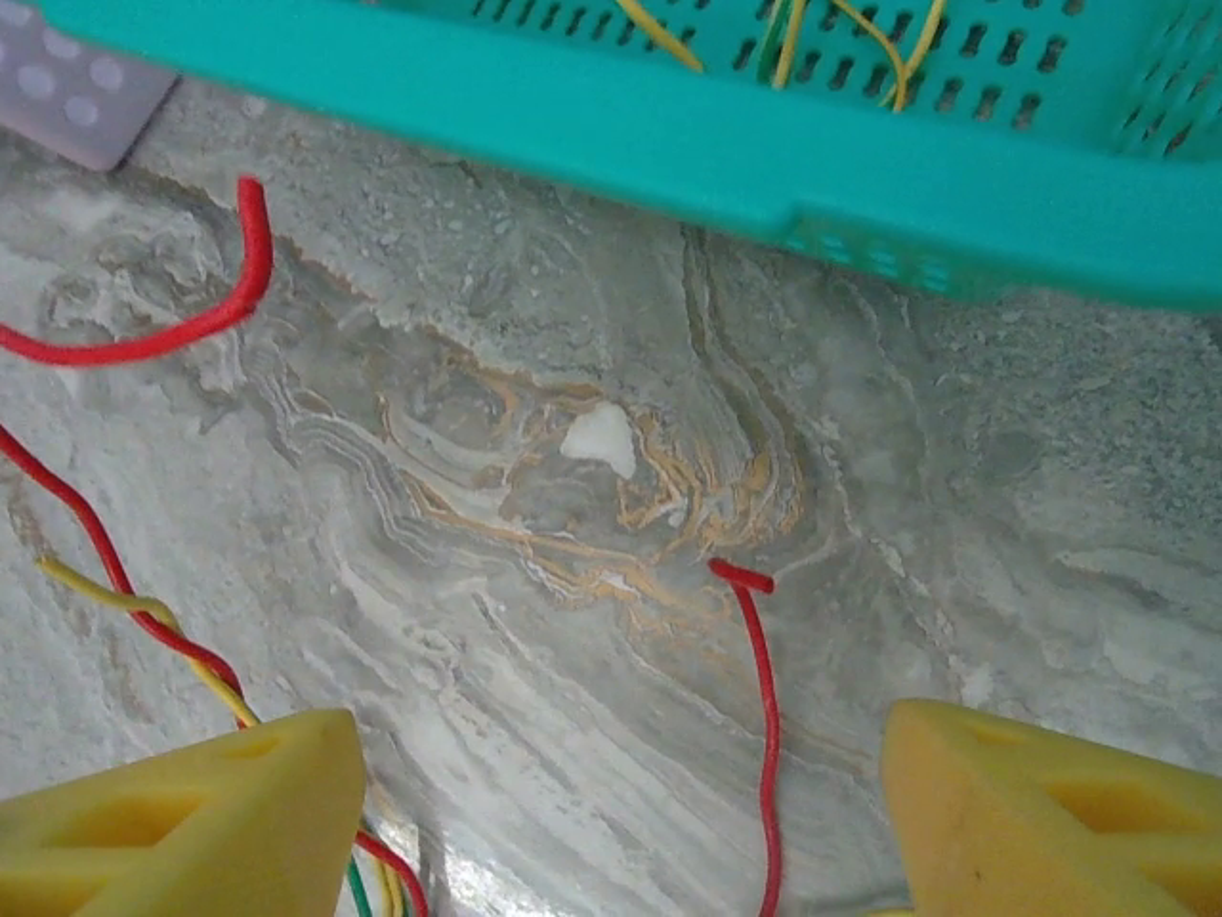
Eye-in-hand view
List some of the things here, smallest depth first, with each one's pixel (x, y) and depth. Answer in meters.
teal plastic basket: [1066, 144]; 0.164 m
red wire: [741, 581]; 0.179 m
yellow wire: [787, 54]; 0.189 m
green wire: [768, 52]; 0.194 m
light purple plastic object: [86, 104]; 0.246 m

